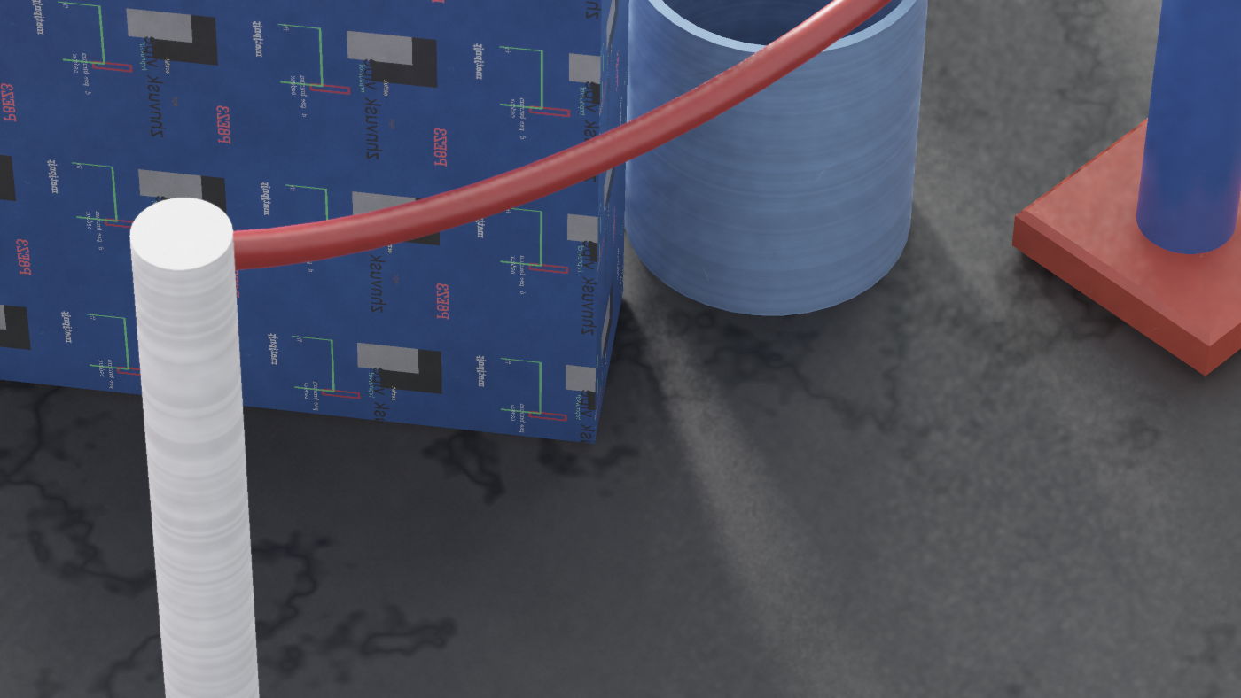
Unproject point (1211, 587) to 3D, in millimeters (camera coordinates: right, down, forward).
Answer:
(147, 59, 1263)

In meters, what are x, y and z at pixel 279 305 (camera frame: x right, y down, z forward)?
(-0.085, -0.011, 1.271)

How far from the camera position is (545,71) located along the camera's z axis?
3.943ft

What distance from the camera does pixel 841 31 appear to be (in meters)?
1.140

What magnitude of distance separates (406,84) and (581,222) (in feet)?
0.192

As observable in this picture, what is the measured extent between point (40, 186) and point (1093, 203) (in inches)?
11.03

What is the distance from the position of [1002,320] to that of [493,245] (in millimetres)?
155

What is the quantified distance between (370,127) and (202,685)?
0.190 meters

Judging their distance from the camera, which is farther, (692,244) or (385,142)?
(692,244)

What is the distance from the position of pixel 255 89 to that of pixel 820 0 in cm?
18.9

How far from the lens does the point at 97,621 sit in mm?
1250

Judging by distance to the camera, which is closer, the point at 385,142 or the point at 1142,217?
the point at 385,142

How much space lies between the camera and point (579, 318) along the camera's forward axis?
1260 millimetres

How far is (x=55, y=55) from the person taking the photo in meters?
1.219

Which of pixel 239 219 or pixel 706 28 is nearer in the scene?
pixel 239 219

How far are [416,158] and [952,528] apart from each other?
16.8 centimetres

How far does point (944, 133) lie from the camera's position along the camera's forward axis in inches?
54.14

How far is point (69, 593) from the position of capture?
1256 mm

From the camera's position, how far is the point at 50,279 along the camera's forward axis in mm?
1276

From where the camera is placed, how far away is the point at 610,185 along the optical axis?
125.9 cm

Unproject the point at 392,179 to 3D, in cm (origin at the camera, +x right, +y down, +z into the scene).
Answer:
(-5.6, -4.1, 123.4)
